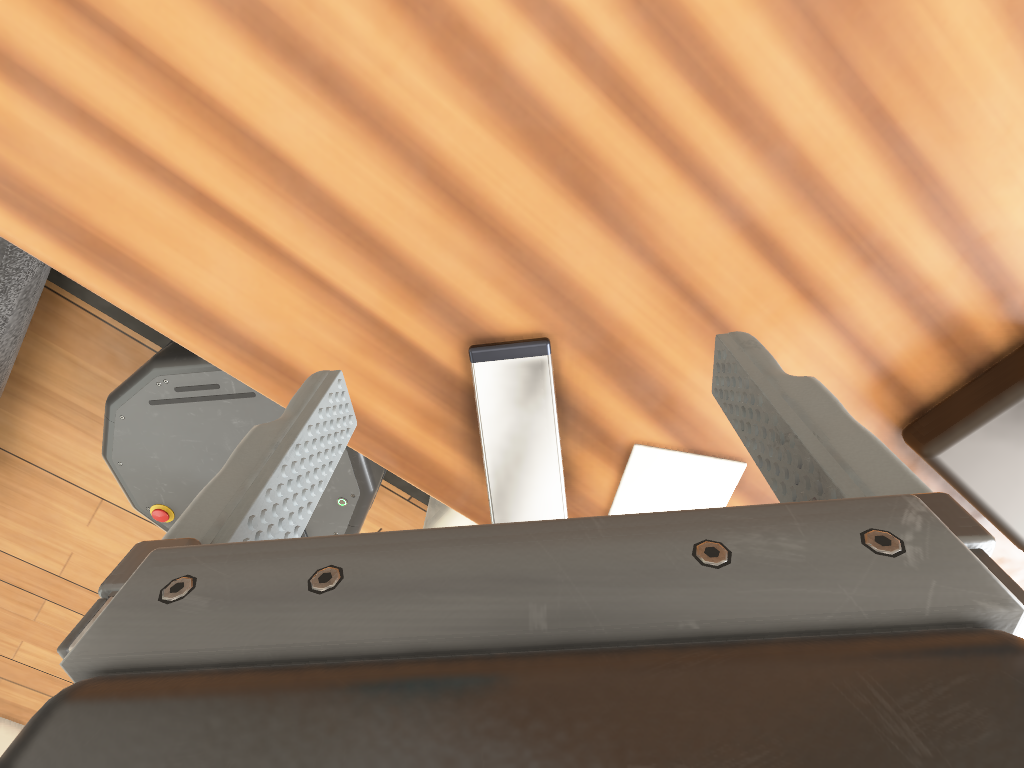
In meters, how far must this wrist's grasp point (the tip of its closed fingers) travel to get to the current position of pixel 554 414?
0.169

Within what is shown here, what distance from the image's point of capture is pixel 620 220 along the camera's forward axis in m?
0.291

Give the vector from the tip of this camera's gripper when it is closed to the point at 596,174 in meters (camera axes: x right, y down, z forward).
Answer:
(0.039, -0.108, 0.116)

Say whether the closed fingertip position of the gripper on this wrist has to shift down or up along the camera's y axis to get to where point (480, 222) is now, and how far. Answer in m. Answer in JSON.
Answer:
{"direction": "up", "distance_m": 0.087}

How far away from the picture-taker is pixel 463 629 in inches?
2.46

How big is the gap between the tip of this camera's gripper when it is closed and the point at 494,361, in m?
0.163

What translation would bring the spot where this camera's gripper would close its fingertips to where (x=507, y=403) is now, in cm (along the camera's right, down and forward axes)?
(-0.7, 1.3, 16.7)

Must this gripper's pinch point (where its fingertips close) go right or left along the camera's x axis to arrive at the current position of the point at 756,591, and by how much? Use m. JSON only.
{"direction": "right", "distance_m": 0.024}

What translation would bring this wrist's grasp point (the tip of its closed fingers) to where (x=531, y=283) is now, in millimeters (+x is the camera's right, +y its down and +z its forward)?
(7, -57, 146)

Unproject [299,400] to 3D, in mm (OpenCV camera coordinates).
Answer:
(-58, 4, 146)

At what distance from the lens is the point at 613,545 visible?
71 millimetres

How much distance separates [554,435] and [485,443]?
1.71 inches

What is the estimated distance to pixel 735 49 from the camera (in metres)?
0.252

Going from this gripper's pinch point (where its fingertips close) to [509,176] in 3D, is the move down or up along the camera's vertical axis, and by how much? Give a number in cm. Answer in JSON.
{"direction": "up", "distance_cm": 10.8}

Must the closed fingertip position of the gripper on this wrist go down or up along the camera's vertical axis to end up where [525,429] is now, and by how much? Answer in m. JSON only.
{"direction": "down", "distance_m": 0.029}

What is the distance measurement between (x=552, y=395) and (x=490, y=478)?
6.7 centimetres

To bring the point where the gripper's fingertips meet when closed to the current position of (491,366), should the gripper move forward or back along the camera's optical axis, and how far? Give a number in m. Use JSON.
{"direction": "forward", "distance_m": 0.162}

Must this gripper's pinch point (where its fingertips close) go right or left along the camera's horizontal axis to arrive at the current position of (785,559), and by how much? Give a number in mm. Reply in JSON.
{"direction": "right", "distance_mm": 29}

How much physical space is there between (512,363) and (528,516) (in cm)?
10.0

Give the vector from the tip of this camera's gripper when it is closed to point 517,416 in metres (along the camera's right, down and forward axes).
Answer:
(-0.001, 0.021, 0.168)
